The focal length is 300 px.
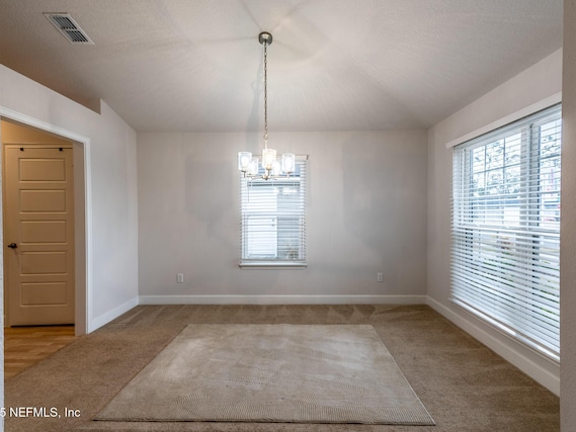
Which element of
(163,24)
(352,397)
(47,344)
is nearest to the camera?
(352,397)

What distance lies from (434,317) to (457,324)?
1.00ft

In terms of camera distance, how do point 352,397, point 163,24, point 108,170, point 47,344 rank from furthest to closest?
1. point 108,170
2. point 47,344
3. point 163,24
4. point 352,397

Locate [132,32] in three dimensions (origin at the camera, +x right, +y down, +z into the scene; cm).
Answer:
(-135, -159, 263)

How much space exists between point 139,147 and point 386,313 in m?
4.10

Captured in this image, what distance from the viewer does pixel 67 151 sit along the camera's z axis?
3.61 metres

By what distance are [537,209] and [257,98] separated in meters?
2.98

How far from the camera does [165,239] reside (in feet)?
14.3

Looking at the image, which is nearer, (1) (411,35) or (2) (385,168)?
(1) (411,35)

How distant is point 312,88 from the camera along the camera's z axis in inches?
134

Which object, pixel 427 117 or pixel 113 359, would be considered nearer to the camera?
pixel 113 359

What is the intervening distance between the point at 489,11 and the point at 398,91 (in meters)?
1.27

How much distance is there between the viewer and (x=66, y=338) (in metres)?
3.25

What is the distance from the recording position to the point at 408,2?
2.16 meters

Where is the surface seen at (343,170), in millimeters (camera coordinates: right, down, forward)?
(793, -646, 4250)

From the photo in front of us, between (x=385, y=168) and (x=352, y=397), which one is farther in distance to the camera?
(x=385, y=168)

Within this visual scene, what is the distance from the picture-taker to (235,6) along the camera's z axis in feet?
7.76

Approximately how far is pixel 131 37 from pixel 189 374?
293 cm

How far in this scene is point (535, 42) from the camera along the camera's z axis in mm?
2154

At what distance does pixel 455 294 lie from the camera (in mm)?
3491

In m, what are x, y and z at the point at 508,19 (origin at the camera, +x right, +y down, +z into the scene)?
(1.54, -1.37, 2.08)

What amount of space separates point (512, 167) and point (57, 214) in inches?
192

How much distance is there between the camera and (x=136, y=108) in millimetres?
3761
